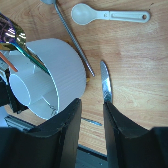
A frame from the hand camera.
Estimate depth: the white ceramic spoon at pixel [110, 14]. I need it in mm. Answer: About 223 millimetres
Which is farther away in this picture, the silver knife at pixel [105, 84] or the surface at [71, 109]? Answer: The silver knife at pixel [105, 84]
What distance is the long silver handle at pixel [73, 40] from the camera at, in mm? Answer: About 296 millimetres
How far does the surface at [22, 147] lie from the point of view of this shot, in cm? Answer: About 3.7 centimetres
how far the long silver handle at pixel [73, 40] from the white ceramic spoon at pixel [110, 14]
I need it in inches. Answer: About 3.8 inches
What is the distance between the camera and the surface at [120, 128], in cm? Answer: About 7.5 centimetres
